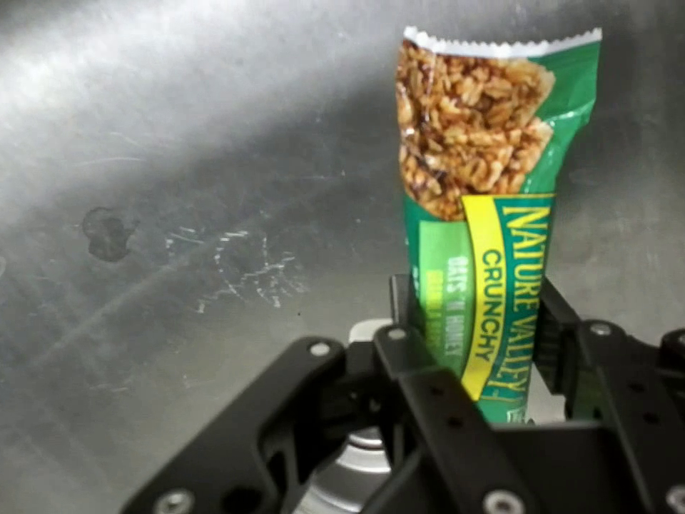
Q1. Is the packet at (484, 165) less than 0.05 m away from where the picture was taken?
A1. No.

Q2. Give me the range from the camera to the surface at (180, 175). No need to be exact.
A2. 21 cm.

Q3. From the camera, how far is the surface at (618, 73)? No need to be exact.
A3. 18 cm.

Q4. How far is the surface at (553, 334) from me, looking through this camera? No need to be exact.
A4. 13 cm.

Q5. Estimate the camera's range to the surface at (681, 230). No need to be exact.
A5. 21 cm.

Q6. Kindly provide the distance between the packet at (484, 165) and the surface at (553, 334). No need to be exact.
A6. 5 cm.

